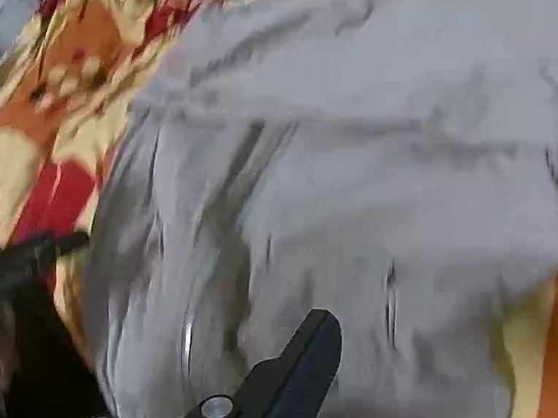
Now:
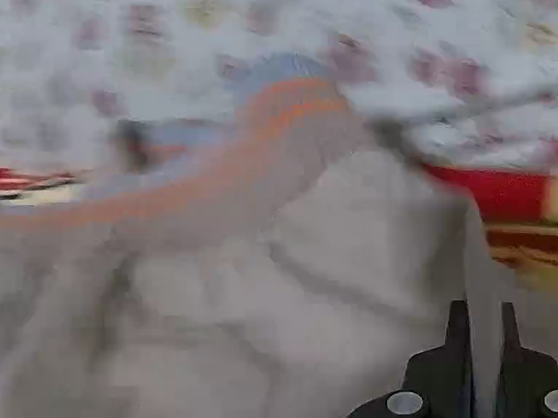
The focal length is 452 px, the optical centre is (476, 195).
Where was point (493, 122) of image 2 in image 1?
out of view
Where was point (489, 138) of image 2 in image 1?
out of view
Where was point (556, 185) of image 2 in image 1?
out of view
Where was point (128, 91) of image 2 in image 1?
out of view
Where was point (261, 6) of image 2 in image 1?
out of view
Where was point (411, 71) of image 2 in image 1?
out of view
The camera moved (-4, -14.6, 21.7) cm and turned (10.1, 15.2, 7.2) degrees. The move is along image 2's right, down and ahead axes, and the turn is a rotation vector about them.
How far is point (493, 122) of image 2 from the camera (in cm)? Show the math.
Same point in image 1: out of view, so can't triangulate
Depth ~ 25.0 cm
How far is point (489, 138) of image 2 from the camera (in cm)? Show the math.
Same point in image 1: out of view, so can't triangulate
Depth ~ 25.5 cm
